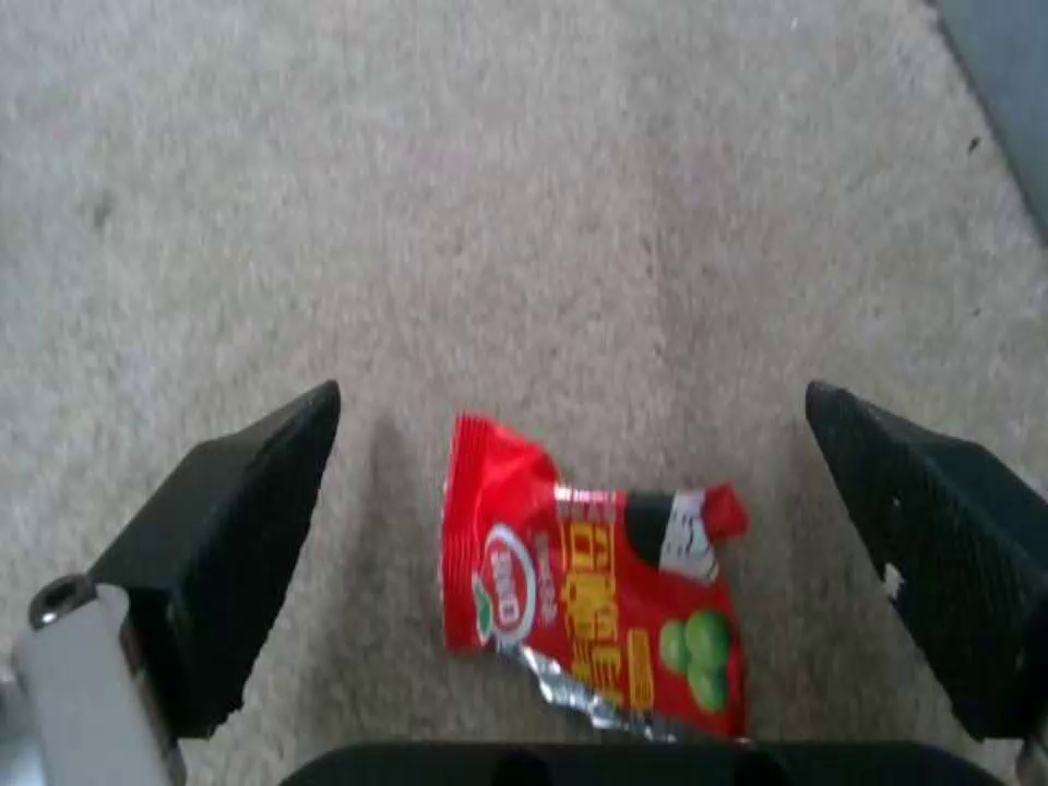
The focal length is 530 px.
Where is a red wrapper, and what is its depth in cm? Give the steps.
Pixel: (602, 582)
Edge pixels: (442, 535), (734, 616)
Size in pixels = √((734 - 442)² + (616 - 535)²) = 303 px
Physical size ≈ 6.2 cm
Distance from the camera = focal length × physical size / size in pixels = 530 × 6.2 / 303 = 10.8 cm
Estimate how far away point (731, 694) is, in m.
0.106
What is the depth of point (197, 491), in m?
0.082
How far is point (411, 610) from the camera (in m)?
0.122
